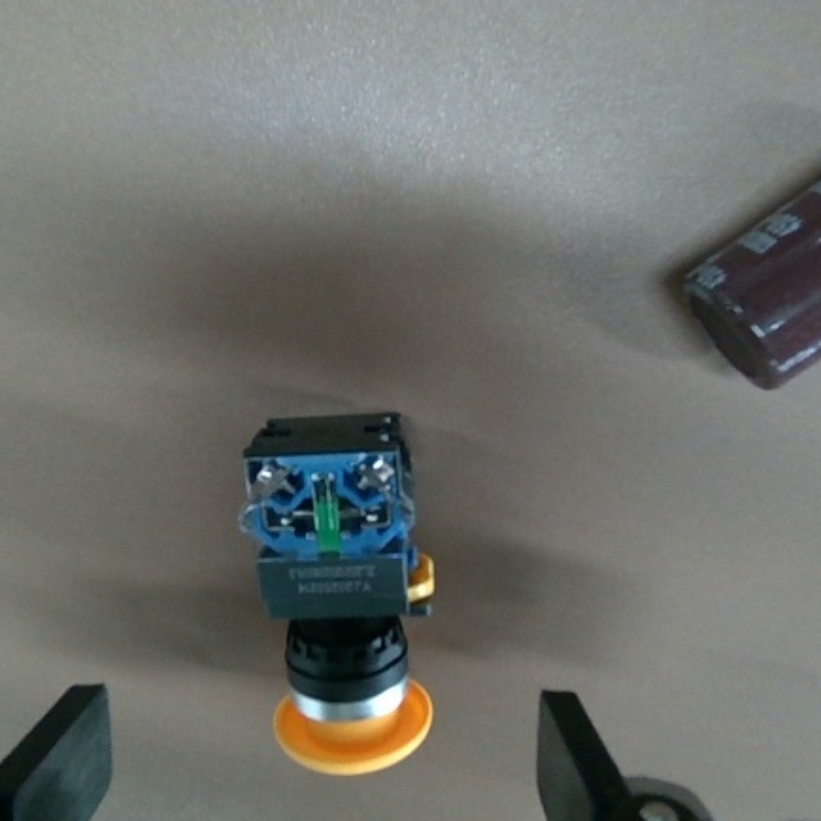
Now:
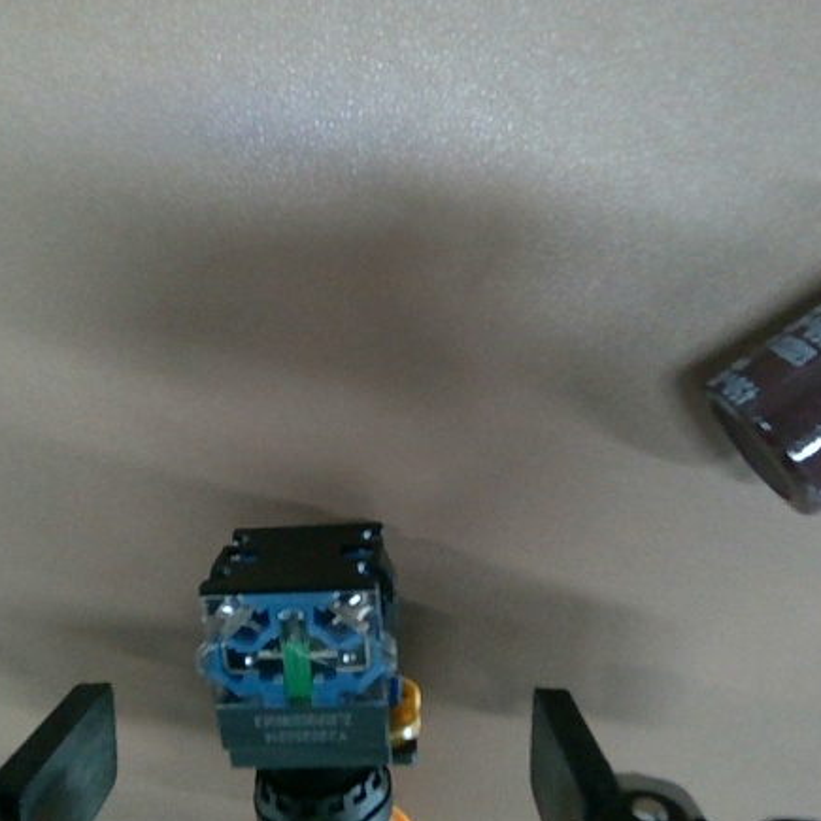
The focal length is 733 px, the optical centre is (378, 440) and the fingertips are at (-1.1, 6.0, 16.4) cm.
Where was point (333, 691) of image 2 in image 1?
[359, 546]
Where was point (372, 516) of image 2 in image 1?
[391, 407]
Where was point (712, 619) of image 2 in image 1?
[690, 502]
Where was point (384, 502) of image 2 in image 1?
[399, 397]
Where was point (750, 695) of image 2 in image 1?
[725, 576]
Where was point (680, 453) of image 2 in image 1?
[663, 348]
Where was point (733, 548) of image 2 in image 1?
[709, 434]
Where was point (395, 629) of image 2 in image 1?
[412, 496]
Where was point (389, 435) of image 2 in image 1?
[405, 334]
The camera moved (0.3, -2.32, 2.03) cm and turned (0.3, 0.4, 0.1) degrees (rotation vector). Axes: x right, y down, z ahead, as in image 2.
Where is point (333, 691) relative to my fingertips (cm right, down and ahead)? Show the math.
Same point in image 1: (359, 546)
Lens distortion: small
Without the rotation = (359, 546) rotated by (-0.3, -0.4, -0.1) degrees = (354, 550)
Disparity in y = 550 - 691 = -141 px
Pixels from centre = 550 - 440 = 110 px
Depth = (focal length · move down - pixels from centre · move ahead) / disparity = (733 · (-2.32) - 110 · 2.03) / (-141) = (-1700.56 - 223.3) / (-141) = -1923.86 / (-141) = 13.6 cm
Right of the camera = (x - centre x) · depth / focal length = (333 - 378) · 13.6 / 733 = -0.8 cm
Down from the camera = (y - centre y) · depth / focal length = (691 - 440) · 13.6 / 733 = 4.7 cm
From the fingertips = (right, down, depth) - fingertips = (-0.8, 4.7, 13.6) - (-1.1, 6.0, 16.4) = (0.3, -1.3, -2.8) cm
Would the fingertips close on that exact spot? maybe
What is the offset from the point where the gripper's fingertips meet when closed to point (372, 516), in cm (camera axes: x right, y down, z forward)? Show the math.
Same point in image 1: (391, 407)
Lens distortion: small
Without the rotation = (391, 407) rotated by (-0.3, -0.4, -0.1) degrees = (386, 411)
Disparity in y = 411 - 516 = -105 px
Pixels from centre = 411 - 440 = -29 px
Depth = (focal length · move down - pixels from centre · move ahead) / disparity = (733 · (-2.32) - (-29) · 2.03) / (-105) = (-1700.56 - (-58.87)) / (-105) = -1641.69 / (-105) = 15.6 cm
Right of the camera = (x - centre x) · depth / focal length = (372 - 378) · 15.6 / 733 = -0.1 cm
Down from the camera = (y - centre y) · depth / focal length = (516 - 440) · 15.6 / 733 = 1.6 cm
From the fingertips = (right, down, depth) - fingertips = (-0.1, 1.6, 15.6) - (-1.1, 6.0, 16.4) = (1.0, -4.4, -0.8) cm
Would the fingertips close on that exact spot? no
